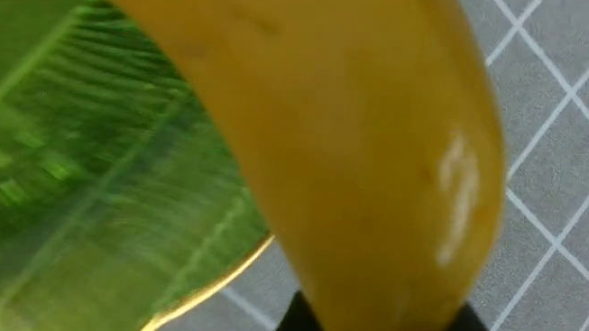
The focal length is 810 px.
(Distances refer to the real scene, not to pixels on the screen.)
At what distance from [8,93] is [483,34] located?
6.46 inches

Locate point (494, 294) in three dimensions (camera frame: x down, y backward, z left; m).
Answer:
(0.051, -0.319, -0.080)

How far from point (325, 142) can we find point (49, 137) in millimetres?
168

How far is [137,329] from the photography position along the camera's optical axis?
0.229 meters

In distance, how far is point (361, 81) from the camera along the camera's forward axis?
0.089 metres

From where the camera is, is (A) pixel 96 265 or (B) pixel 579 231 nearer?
(A) pixel 96 265

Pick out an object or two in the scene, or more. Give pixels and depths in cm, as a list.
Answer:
- held banana (340, 87): 8.8 cm

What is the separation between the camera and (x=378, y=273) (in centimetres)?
9.3

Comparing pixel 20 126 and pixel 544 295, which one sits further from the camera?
pixel 544 295

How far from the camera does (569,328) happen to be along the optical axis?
1.114 feet

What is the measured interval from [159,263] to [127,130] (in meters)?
0.041

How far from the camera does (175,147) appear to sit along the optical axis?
248mm

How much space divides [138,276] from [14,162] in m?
0.047

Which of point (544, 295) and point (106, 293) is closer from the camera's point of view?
point (106, 293)

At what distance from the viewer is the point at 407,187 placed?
90 millimetres

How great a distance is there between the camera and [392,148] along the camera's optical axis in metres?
0.089

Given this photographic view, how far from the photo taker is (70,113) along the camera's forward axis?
24.1 centimetres

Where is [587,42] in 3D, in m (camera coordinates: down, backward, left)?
(-0.049, -0.317, -0.117)
